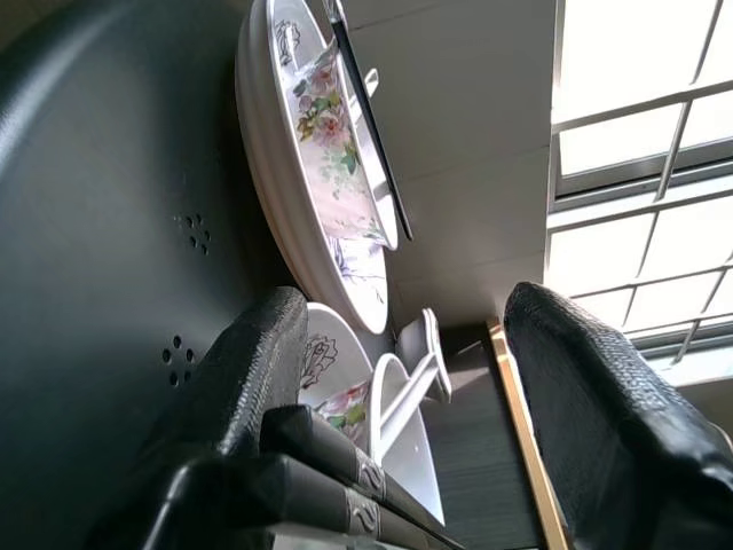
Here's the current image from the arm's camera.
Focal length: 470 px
- the spot at pixel (x=326, y=496) depth from viewpoint: 65 mm
- the spot at pixel (x=37, y=335) distance from lens: 101 mm
- the spot at pixel (x=326, y=296) depth from viewpoint: 257 mm
- camera depth of the spot at pixel (x=452, y=284): 842 mm
- the spot at pixel (x=580, y=337) depth from viewpoint: 72 mm
- nearer of the spot at pixel (x=44, y=372) and the spot at pixel (x=425, y=17): The spot at pixel (x=44, y=372)
- 3D dist the spot at pixel (x=326, y=296) to the spot at pixel (x=326, y=496): 194 mm
